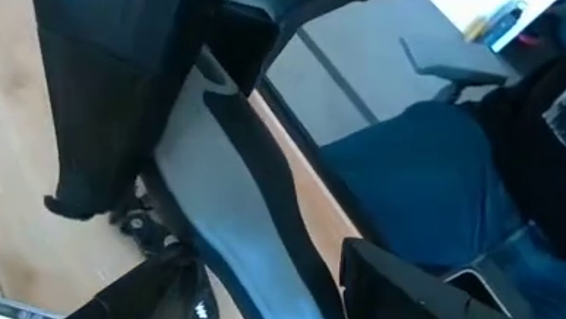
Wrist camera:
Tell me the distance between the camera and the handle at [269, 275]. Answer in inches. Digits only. 3.8
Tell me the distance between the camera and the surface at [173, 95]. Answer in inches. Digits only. 3.3
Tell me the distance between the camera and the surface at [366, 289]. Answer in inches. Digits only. 3.6
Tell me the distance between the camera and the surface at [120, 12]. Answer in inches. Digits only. 3.0
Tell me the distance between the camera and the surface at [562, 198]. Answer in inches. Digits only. 27.7
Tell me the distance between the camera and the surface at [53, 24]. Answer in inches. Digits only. 3.2
